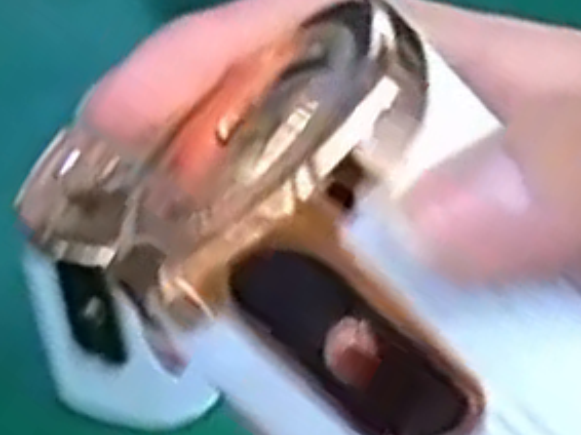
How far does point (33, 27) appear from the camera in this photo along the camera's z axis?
686mm

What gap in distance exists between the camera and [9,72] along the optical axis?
69.0 centimetres

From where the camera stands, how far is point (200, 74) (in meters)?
0.226

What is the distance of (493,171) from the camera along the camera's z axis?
18.4 cm

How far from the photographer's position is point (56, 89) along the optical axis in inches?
27.33

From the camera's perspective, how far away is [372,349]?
0.195 m

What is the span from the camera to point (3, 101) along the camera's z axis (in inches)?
27.30

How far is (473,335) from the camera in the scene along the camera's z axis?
197 mm

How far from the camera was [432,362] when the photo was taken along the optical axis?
0.197 m
